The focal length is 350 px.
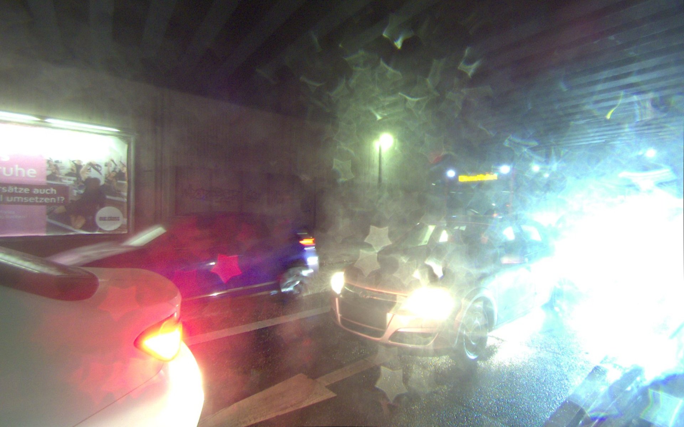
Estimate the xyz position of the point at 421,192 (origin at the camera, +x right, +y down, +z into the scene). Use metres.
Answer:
(4.50, -0.86, 18.94)

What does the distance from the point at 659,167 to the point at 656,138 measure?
58.7 m

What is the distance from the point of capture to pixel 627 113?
540 inches

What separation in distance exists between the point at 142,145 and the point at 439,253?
8655 mm

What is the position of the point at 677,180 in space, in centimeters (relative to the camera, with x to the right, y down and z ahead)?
(4952, -407, 5149)

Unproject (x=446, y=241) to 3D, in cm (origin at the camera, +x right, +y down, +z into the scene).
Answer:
(172, 48, 557)

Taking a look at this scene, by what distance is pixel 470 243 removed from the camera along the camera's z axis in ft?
17.5

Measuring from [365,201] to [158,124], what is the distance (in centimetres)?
890

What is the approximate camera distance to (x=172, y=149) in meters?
10.5

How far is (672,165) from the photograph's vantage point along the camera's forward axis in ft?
195

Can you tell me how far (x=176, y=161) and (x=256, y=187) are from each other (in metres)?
2.73

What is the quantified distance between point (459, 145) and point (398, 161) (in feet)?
19.4

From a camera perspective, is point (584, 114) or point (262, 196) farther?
point (584, 114)

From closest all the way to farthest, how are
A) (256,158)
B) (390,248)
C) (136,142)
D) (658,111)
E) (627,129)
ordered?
(390,248)
(136,142)
(256,158)
(658,111)
(627,129)

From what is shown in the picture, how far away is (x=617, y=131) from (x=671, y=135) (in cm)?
326

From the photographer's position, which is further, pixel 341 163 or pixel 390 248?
pixel 341 163

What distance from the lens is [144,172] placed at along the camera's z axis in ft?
32.7

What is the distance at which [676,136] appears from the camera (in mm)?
17831

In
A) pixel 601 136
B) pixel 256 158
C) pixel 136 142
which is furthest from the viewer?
pixel 601 136

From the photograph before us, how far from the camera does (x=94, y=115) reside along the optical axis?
915 cm

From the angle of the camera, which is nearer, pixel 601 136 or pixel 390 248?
pixel 390 248

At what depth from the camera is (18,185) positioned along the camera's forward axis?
26.6 feet

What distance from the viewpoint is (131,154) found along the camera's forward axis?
9604 mm
